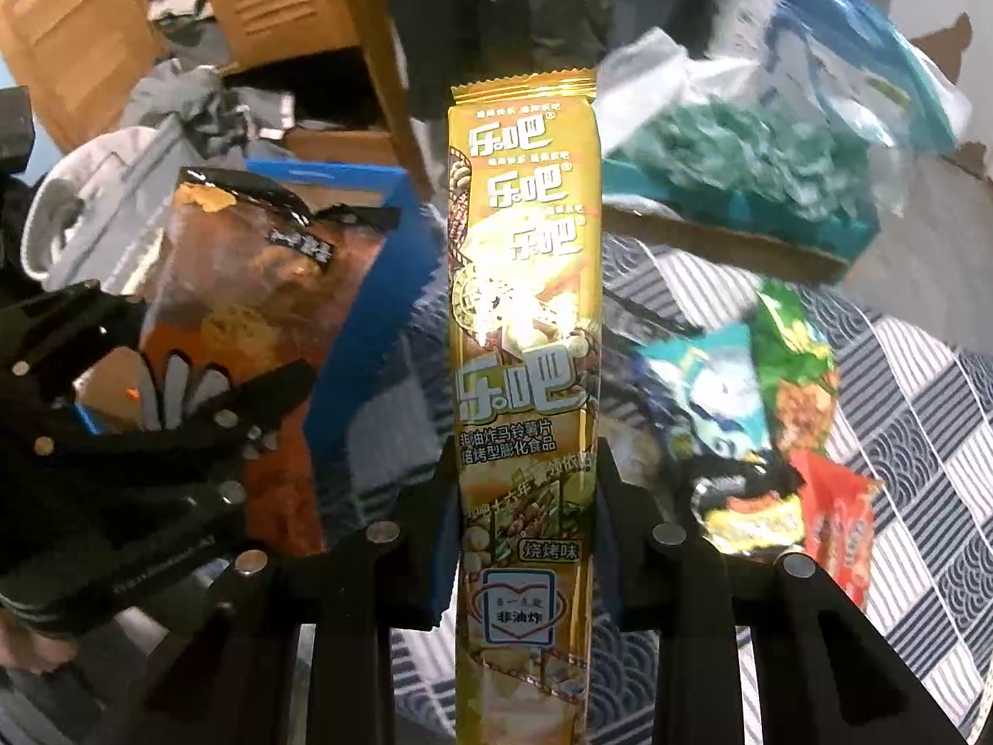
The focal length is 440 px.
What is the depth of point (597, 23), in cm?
39.8
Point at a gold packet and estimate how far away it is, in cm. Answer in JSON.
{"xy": [524, 307], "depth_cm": 10.1}
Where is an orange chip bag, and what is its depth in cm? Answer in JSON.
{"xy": [260, 307], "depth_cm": 12.4}
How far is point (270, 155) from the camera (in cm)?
84.6
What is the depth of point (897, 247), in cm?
73.8
